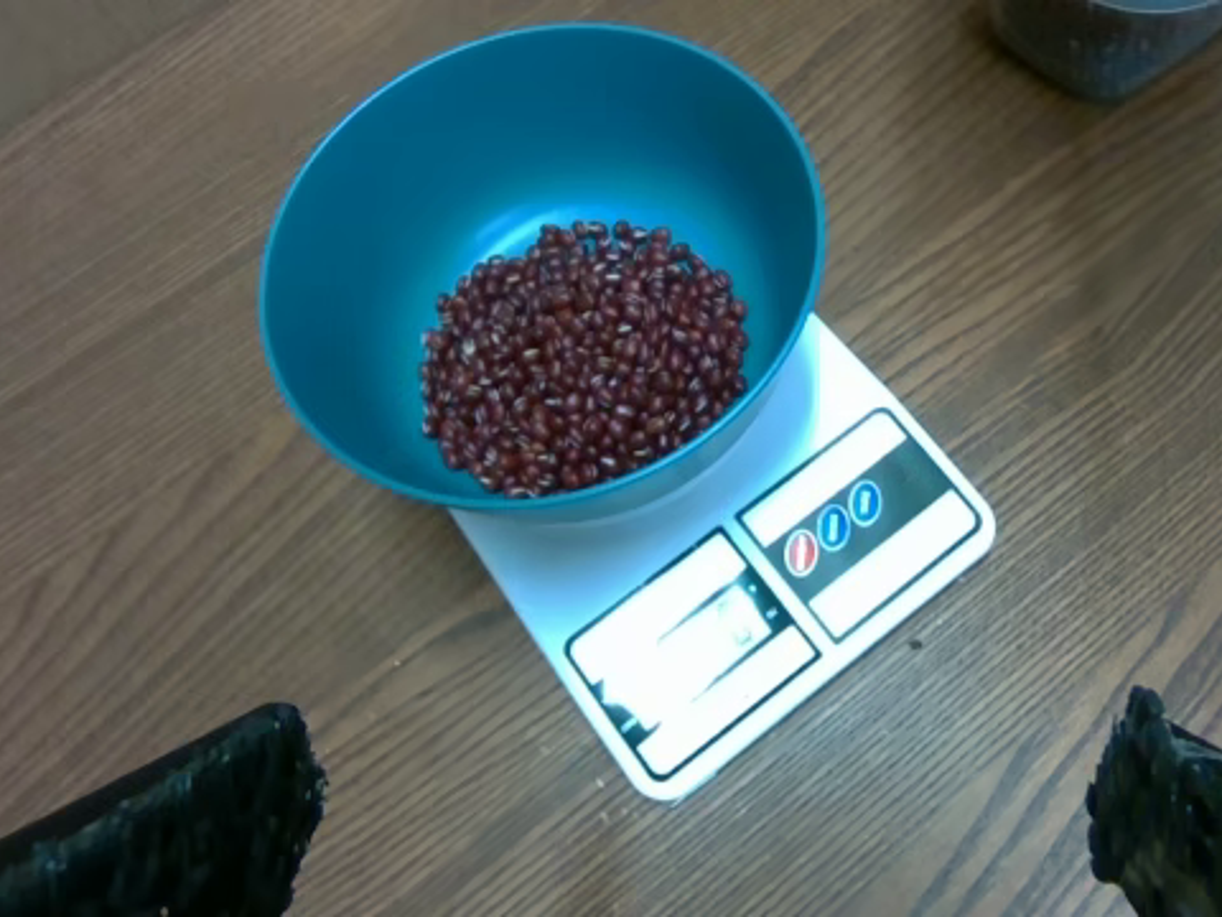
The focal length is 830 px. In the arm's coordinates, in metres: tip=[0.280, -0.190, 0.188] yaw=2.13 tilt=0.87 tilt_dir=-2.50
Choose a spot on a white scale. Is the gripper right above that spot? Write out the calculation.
White scale: at (698, 602)
Where the gripper would land: (768, 797)
Offset right in the picture ≈ -0.022 m
Offset up in the picture ≈ 0.061 m
Picture right, in the arm's axes = (cos(yaw), sin(yaw)) = (cos(2.13), sin(2.13)) = (-0.531, 0.848)
Picture up, in the arm's axes = (-sin(yaw), cos(yaw)) = (-0.848, -0.531)
Move = offset right × picture right + offset up × picture up = -0.022 × (-0.531, 0.848) + 0.061 × (-0.848, -0.531) = (-0.040, -0.051) m
New position = tip + move = (0.280, -0.190) + (-0.040, -0.051) = (0.240, -0.241) m
Distance to move = √((-0.040)² + (-0.051)²) = 0.065 m
Lined up (within 0.02 m)? 0.065 ≥ 0.02, so no
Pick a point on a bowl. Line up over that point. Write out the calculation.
Bowl: at (568, 123)
Where the gripper would land: (768, 797)
Offset right in the picture ≈ -0.067 m
Offset up in the picture ≈ 0.223 m
Picture right, in the arm's axes = (cos(yaw), sin(yaw)) = (cos(2.13), sin(2.13)) = (-0.531, 0.848)
Picture up, in the arm's axes = (-sin(yaw), cos(yaw)) = (-0.848, -0.531)
Move = offset right × picture right + offset up × picture up = -0.067 × (-0.531, 0.848) + 0.223 × (-0.848, -0.531) = (-0.154, -0.175) m
New position = tip + move = (0.280, -0.190) + (-0.154, -0.175) = (0.126, -0.365) m
Distance to move = √((-0.154)² + (-0.175)²) = 0.233 m
Lined up already (within 0.02 m)? 0.233 ≥ 0.02, so no
